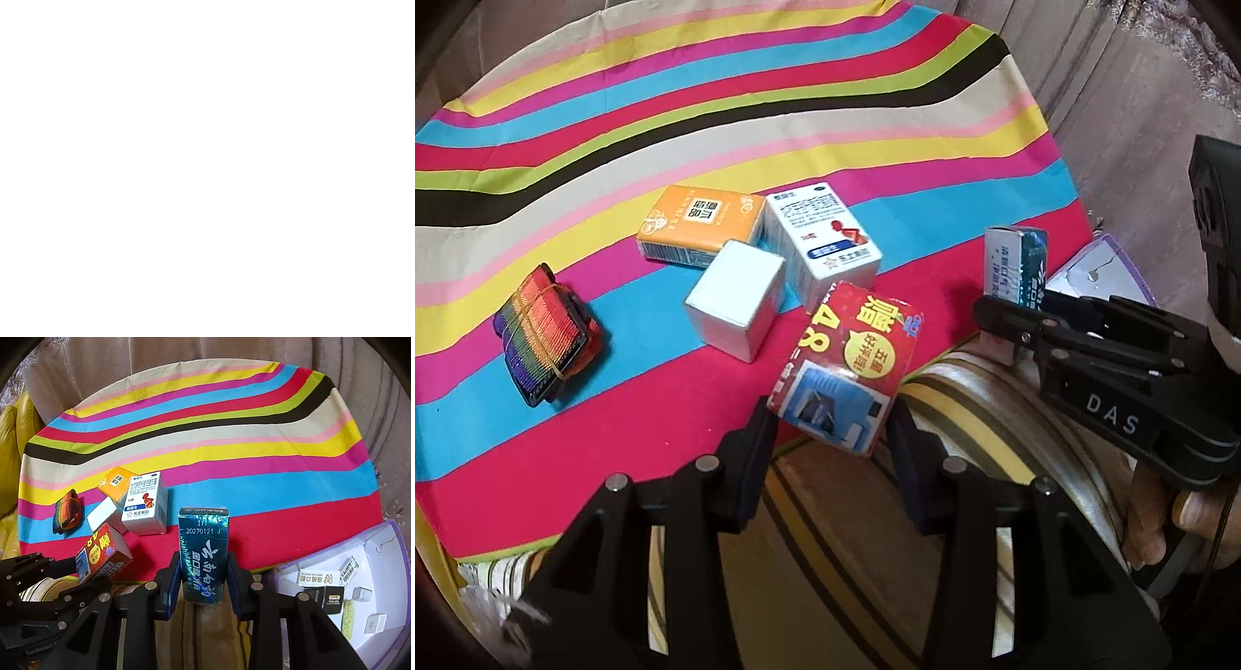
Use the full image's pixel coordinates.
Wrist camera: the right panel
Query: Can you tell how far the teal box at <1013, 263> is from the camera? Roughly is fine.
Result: About 0.13 m.
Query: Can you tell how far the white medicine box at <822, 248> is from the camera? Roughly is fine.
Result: About 0.16 m.
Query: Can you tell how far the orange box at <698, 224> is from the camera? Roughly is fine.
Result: About 0.17 m.
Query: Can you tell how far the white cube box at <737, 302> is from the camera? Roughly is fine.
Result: About 0.14 m.
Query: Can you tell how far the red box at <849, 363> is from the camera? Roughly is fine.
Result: About 0.11 m.
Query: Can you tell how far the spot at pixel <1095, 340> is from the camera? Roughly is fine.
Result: About 0.09 m.
